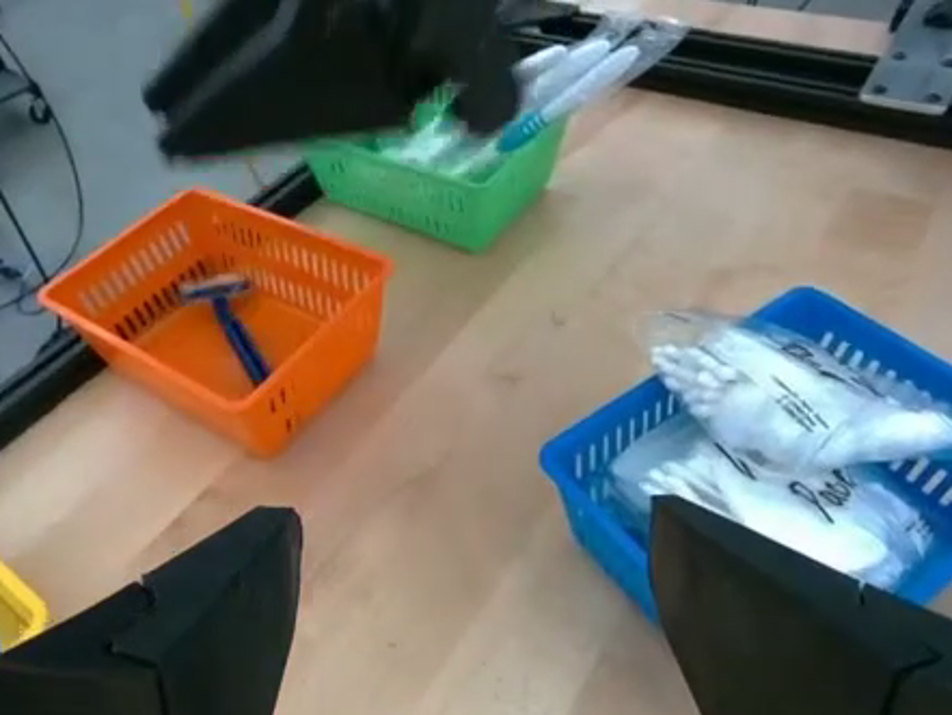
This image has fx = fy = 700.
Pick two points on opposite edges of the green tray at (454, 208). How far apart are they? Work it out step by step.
True size ≈ 13.5 cm
Edge pixels: (337, 201), (546, 184)
Size in pixels = √((546 - 337)² + (201 - 184)²) = 210 px
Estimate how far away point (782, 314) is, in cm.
28.9
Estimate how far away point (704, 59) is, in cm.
53.3
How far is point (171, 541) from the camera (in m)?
0.313
